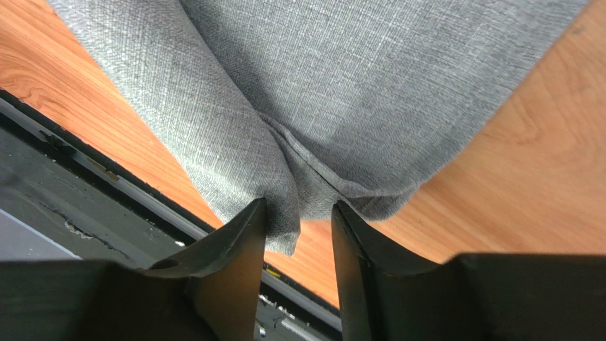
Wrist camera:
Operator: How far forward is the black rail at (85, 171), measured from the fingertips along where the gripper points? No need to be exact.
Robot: Approx. 7 centimetres.
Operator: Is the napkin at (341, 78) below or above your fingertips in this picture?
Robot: In the picture, the napkin at (341, 78) is above the fingertips.
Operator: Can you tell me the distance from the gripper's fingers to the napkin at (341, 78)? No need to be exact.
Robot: Estimated at 6 centimetres.
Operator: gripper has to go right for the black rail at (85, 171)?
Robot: no
